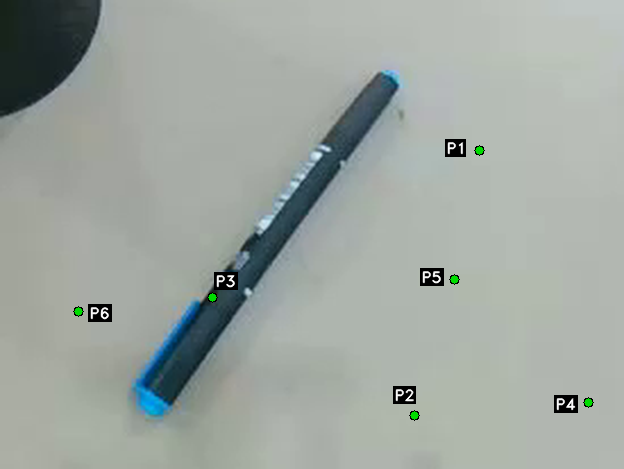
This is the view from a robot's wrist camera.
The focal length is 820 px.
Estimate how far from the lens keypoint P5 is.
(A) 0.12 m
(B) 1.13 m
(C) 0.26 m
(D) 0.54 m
C
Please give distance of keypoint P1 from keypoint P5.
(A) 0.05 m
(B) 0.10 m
A
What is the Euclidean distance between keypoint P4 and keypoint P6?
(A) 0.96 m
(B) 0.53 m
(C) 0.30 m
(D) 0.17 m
D
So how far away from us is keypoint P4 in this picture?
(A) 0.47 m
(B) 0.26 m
B
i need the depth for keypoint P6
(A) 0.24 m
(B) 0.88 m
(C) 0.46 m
A
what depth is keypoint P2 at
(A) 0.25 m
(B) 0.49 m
A
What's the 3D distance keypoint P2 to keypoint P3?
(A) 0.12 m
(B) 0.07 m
B
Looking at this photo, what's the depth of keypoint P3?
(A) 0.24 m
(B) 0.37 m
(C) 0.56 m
A
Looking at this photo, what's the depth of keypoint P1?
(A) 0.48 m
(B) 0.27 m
B
